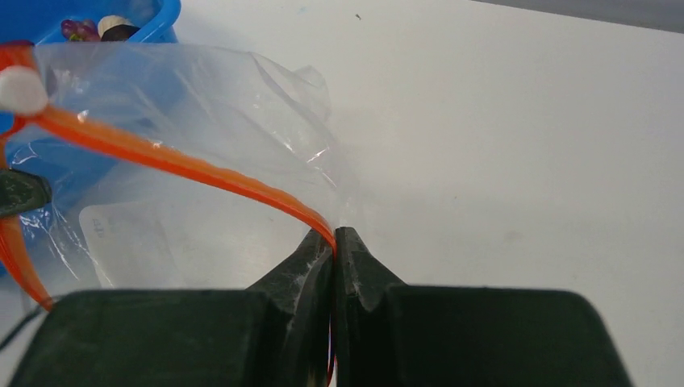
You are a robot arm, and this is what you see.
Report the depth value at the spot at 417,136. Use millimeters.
The spot at 417,136 sits about 426 mm away.

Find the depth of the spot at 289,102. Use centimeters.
Estimated at 44.5 cm.

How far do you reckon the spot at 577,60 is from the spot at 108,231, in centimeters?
Straight line: 62.4 cm.

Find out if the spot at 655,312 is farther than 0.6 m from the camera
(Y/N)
N

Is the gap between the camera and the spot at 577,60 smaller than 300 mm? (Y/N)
N

